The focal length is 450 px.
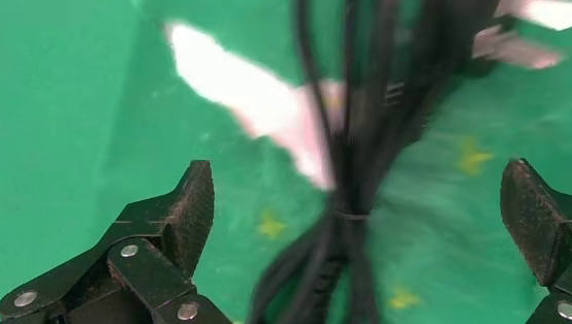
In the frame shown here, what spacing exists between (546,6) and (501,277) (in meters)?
0.109

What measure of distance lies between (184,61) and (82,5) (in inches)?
2.16

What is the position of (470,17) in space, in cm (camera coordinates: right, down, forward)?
(5.8, -4.6, 13.5)

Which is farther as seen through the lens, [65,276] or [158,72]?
[158,72]

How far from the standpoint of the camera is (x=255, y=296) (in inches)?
8.48

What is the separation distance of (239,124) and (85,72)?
0.261 feet

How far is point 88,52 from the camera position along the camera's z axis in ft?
0.709

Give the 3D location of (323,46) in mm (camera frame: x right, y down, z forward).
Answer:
(16, -47, 180)

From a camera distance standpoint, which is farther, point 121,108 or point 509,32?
point 121,108

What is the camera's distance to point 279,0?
0.182 meters

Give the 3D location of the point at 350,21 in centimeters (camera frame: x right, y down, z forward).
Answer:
(2.5, -5.4, 17.0)

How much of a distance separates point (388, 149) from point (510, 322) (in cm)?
9.6

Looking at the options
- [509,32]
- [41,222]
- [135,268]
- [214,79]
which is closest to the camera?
[135,268]

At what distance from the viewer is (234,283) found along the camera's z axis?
0.225m

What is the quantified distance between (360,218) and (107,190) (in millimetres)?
131

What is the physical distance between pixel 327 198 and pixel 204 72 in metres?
0.077

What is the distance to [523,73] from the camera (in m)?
0.159

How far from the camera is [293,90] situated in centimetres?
19.0

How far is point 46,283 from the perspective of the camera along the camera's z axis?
10.3 cm

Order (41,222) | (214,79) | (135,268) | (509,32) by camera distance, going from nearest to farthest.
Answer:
(135,268) → (509,32) → (214,79) → (41,222)

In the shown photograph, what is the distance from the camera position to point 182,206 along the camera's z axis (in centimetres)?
13.0

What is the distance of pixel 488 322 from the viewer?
18.7 cm

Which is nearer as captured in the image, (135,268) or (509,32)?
(135,268)
